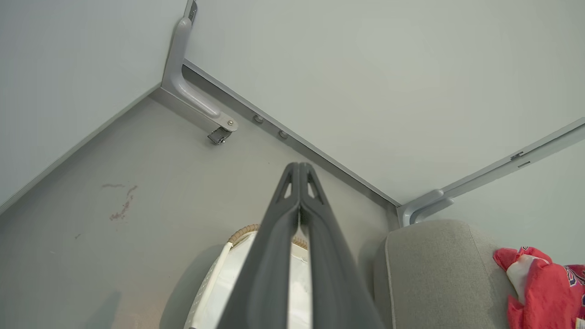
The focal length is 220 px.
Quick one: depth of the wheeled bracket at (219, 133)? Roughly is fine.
About 59cm.
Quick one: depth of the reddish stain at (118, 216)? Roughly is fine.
About 41cm.
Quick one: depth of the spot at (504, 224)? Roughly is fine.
About 87cm.
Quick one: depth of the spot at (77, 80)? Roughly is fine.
About 28cm.
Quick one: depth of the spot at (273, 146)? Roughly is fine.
About 76cm.
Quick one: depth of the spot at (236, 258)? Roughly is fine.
About 40cm.
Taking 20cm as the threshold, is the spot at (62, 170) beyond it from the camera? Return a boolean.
True
